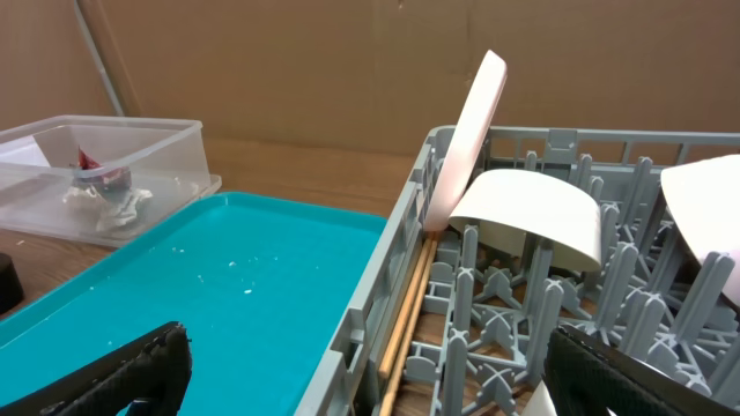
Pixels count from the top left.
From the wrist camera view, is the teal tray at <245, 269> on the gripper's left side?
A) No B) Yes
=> B
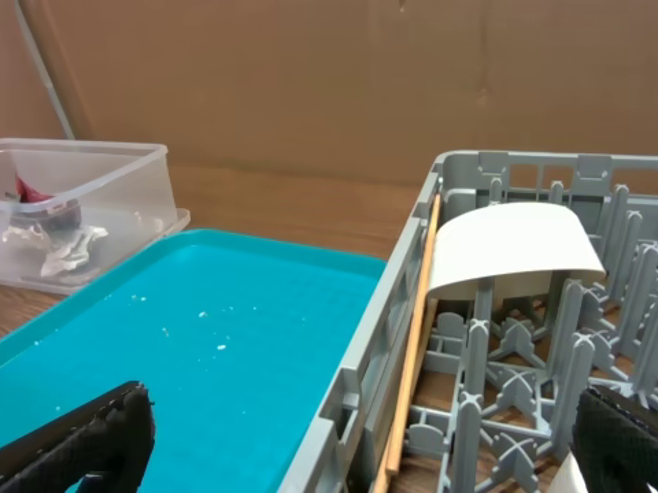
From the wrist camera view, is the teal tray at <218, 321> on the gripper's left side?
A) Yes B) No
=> A
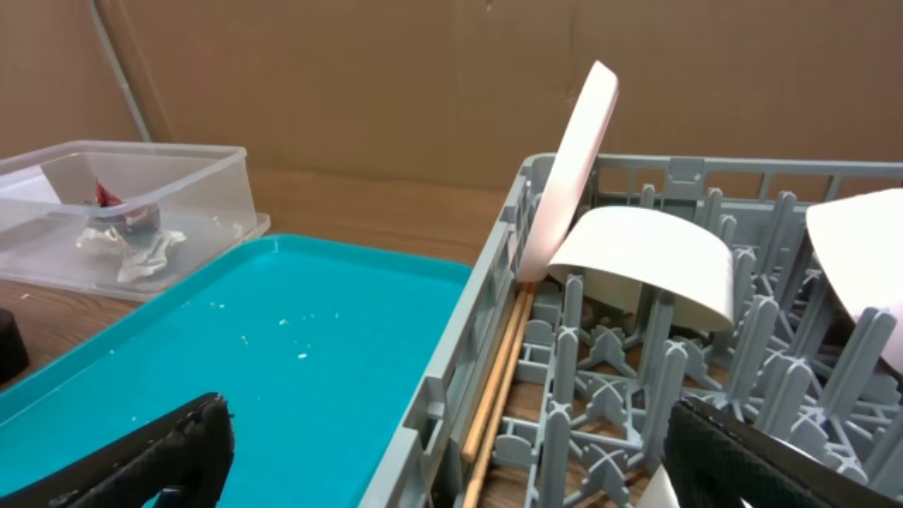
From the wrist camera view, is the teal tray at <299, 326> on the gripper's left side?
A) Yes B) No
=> A
